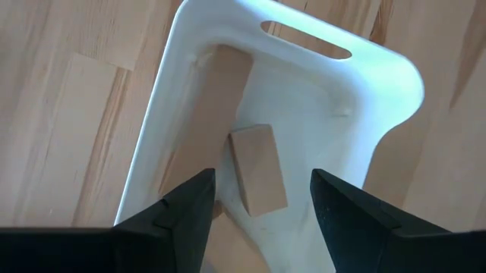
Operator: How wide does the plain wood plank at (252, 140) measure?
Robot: 3.2 cm
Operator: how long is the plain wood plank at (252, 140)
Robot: 6.4 cm
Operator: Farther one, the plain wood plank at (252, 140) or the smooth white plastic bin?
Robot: the smooth white plastic bin
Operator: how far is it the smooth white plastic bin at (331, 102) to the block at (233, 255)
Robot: 14.7 cm
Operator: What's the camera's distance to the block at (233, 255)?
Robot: 17.6 cm
